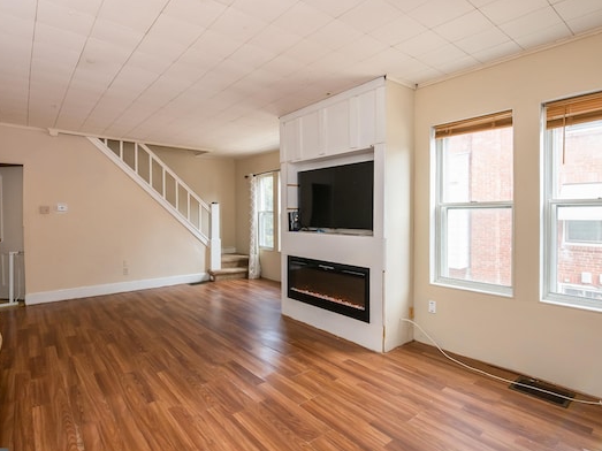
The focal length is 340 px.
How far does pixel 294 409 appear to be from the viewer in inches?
94.1

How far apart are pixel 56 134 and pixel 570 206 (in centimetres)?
664

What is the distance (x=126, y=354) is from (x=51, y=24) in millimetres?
2835

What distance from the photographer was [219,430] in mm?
2141

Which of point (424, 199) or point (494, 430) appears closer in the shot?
point (494, 430)

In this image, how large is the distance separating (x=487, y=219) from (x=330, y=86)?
2.04 meters

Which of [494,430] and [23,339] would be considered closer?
[494,430]

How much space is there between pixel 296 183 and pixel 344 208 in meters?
0.94

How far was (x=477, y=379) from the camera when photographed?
284 centimetres

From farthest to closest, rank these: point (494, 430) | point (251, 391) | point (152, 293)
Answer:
1. point (152, 293)
2. point (251, 391)
3. point (494, 430)

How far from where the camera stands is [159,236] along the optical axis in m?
6.42

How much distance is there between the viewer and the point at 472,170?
132 inches

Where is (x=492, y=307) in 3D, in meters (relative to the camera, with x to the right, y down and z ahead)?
(1.73, 0.75, 3.08)

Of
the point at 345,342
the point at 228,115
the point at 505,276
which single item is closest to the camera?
the point at 505,276

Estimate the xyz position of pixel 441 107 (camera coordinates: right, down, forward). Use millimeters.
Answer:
(1403, -1177, 3429)

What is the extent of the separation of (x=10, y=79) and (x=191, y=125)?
84.0 inches

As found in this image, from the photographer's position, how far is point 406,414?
2330 mm

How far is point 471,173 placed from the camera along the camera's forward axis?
3365mm

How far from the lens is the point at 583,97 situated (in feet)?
8.70

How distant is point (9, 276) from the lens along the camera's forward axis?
512cm

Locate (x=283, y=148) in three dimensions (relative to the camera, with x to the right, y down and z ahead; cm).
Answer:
(-23, -101, 453)

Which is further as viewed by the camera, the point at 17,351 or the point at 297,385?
the point at 17,351

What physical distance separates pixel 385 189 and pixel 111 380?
9.73ft
